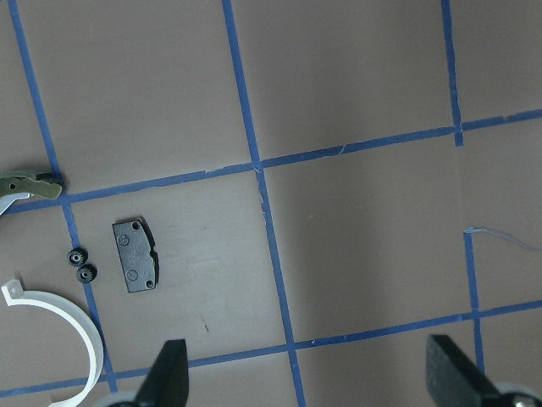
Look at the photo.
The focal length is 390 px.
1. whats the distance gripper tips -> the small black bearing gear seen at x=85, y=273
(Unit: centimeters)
40.7
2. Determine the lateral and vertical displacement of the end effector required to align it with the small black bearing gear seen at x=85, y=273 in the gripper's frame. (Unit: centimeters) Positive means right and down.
-24.7, 6.4
